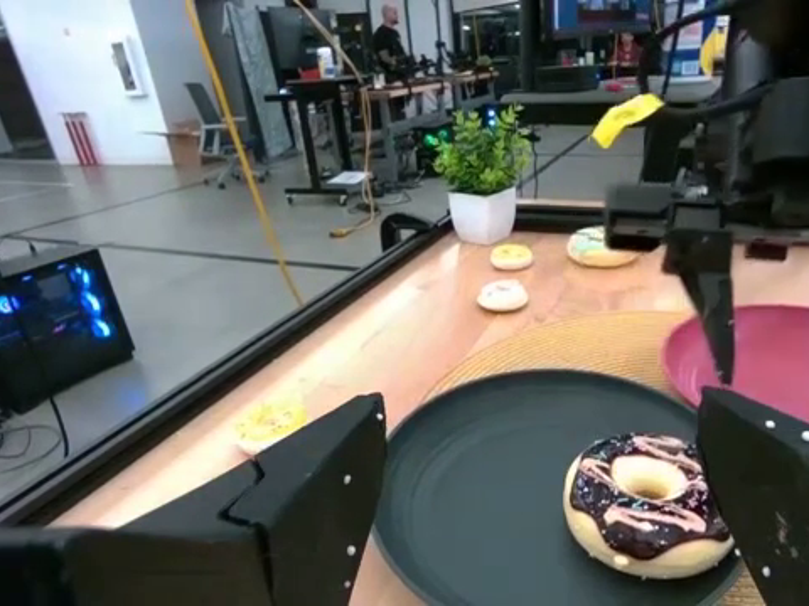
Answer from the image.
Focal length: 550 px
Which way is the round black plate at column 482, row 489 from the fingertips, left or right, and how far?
1.3 cm left
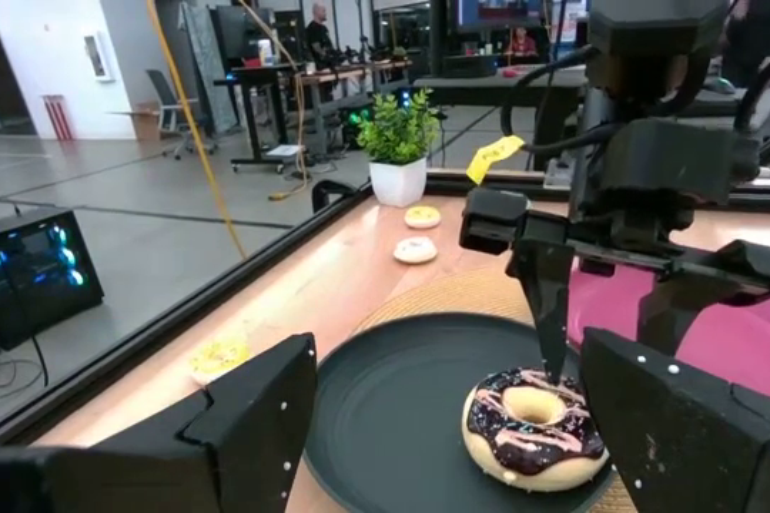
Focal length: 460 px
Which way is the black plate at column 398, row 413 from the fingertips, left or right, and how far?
1.3 cm left
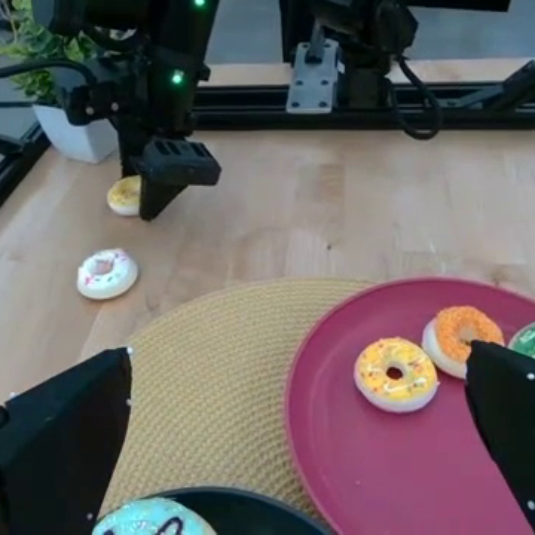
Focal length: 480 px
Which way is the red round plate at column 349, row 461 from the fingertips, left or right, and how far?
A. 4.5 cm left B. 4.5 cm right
B
